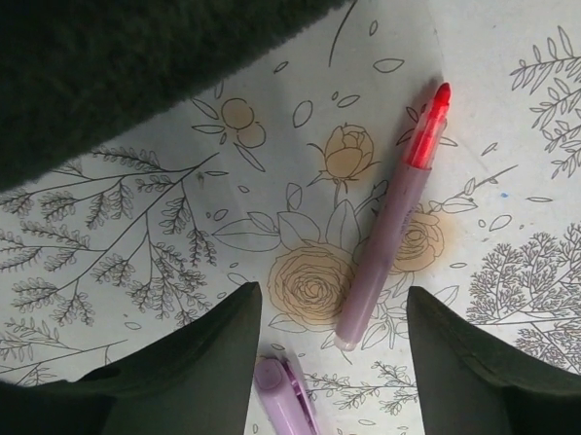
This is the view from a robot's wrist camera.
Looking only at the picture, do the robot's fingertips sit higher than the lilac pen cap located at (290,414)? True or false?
True
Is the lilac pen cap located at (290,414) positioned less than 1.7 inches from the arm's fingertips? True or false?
False
